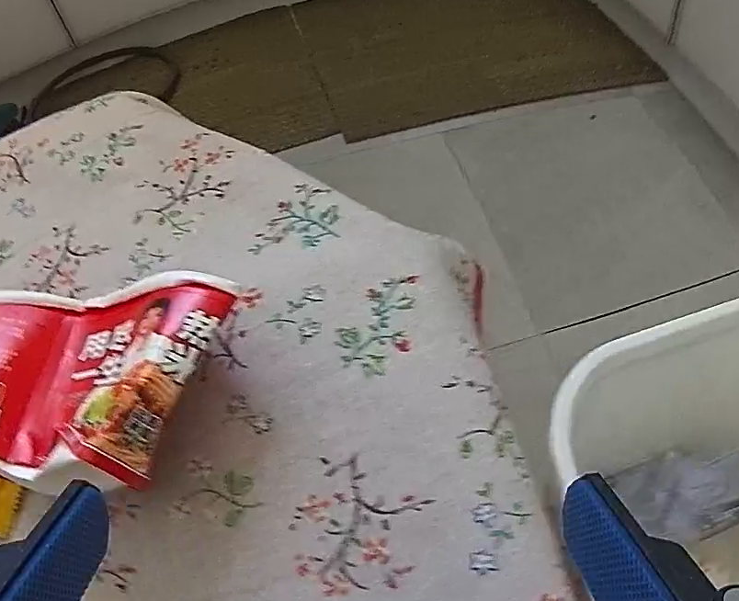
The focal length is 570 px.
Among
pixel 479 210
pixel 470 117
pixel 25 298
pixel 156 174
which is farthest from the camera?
pixel 470 117

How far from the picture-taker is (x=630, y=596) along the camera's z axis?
7.6 centimetres

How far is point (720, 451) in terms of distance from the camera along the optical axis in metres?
0.356

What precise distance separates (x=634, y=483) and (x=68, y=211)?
1.489 ft

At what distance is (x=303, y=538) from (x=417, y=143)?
563mm

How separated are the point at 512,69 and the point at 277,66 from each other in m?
0.346

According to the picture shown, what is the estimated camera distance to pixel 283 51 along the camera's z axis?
0.820m

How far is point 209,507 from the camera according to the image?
0.213m

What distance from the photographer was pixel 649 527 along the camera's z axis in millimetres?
378

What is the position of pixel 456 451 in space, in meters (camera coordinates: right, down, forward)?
(0.034, 0.059, 0.215)

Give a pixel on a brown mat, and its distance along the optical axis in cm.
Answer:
(421, 52), 77.7 cm

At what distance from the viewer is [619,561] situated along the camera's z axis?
8.2cm

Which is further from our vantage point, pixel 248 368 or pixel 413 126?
pixel 413 126

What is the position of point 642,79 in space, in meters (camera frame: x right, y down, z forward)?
(0.400, -0.324, 0.714)

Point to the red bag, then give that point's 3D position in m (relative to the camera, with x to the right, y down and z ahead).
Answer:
[81, 374], at (-0.122, 0.031, 0.217)

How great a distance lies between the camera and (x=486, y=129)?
683 mm

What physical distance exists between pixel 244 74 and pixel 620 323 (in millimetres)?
630

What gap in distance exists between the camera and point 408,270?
266 millimetres

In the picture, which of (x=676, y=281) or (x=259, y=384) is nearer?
(x=259, y=384)
